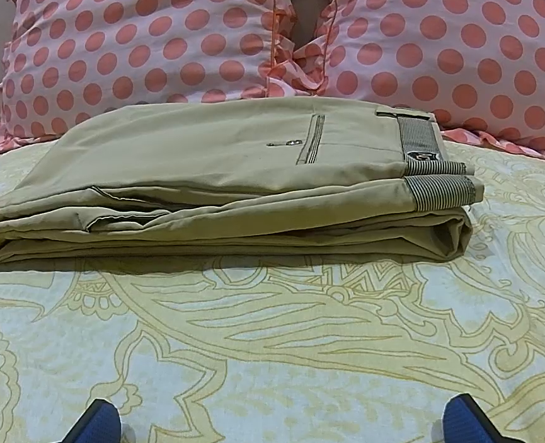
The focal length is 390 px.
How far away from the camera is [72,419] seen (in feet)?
0.35

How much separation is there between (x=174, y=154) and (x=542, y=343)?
25.3cm

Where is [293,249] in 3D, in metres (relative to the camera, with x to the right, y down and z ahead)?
(0.010, 0.013, 0.186)

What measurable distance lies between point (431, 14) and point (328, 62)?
141 mm

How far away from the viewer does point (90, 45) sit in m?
0.43

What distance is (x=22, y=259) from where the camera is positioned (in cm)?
19.6

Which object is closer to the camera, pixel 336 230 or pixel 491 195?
pixel 336 230

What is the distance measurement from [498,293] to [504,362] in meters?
0.04

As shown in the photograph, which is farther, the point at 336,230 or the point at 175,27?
the point at 175,27

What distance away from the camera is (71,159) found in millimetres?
305

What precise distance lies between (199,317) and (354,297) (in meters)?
0.07

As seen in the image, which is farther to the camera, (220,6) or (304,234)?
(220,6)

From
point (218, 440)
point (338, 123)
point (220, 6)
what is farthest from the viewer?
point (220, 6)

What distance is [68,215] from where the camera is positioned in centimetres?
17.7

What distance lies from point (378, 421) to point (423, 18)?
1.345 ft

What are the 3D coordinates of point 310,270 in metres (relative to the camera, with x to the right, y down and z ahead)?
(0.018, 0.022, 0.178)

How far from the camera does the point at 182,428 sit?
0.11 m

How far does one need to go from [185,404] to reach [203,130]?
240 millimetres

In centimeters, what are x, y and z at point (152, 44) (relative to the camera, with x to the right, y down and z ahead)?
(-14.3, -22.1, 42.6)

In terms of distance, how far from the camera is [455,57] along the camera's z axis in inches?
14.35

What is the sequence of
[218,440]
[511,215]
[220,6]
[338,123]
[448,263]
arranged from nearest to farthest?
[218,440], [448,263], [511,215], [338,123], [220,6]

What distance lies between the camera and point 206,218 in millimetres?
173

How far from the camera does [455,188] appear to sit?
0.566 feet
